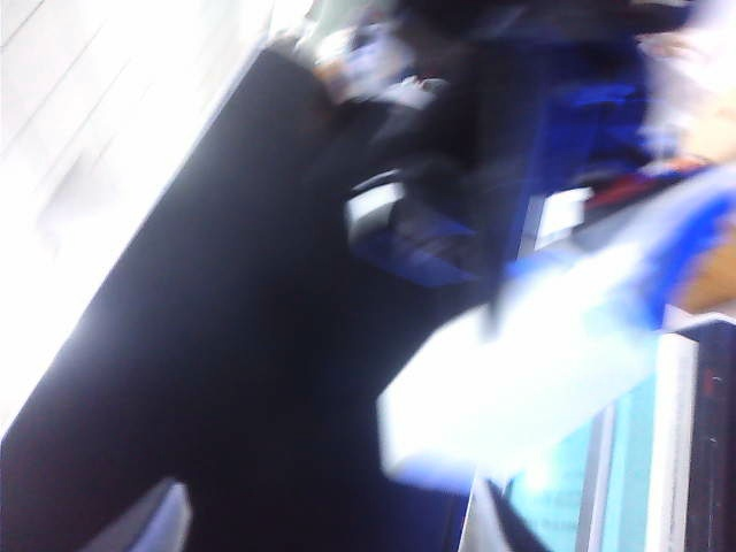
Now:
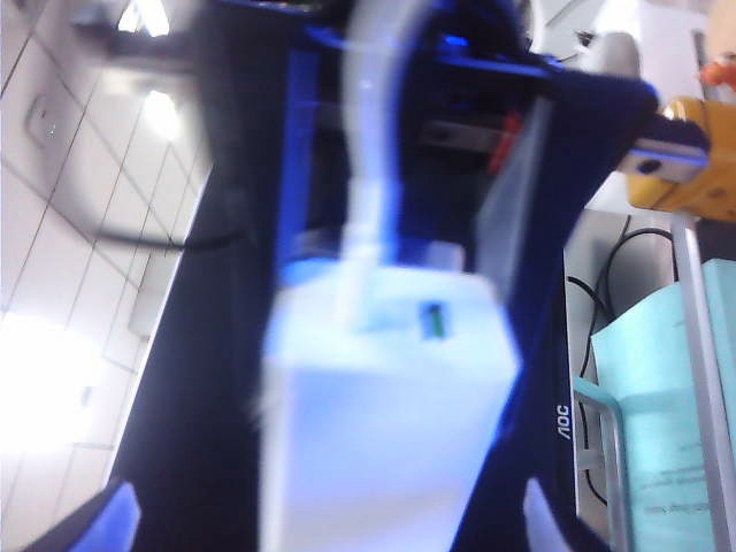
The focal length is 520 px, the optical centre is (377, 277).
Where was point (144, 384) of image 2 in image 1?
[106, 288]
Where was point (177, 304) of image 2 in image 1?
[158, 221]
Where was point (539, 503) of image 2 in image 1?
on the gripper
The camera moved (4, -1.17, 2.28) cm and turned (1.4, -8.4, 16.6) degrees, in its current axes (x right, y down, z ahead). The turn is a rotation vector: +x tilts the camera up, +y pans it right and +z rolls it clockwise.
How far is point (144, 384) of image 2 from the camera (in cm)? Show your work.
Same point in image 1: (106, 288)
Lens distortion: small
Corrected for the turn = (106, 288) rotated by (-1.4, 8.4, -16.6) degrees = (210, 362)
Shift in x = 210 − 144 = 66 px
Pixels from centre = 210 − 377 = -167 px
Depth = (focal length × move right − pixels from centre × move ahead) ÷ shift = (520 × 4 − (-167) × 2.28) ÷ 66 = (2080 − (-380.76)) ÷ 66 = 2460.76 ÷ 66 = 37.3 cm
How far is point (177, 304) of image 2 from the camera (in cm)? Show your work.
Same point in image 1: (158, 221)
Lens distortion: small
Corrected for the turn = (158, 221) rotated by (-1.4, 8.4, -16.6) degrees = (238, 287)
Shift in x = 238 − 177 = 61 px
Pixels from centre = 238 − 377 = -139 px
Depth = (focal length × move right − pixels from centre × move ahead) ÷ shift = (520 × 4 − (-139) × 2.28) ÷ 61 = (2080 − (-316.92)) ÷ 61 = 2396.92 ÷ 61 = 39.3 cm
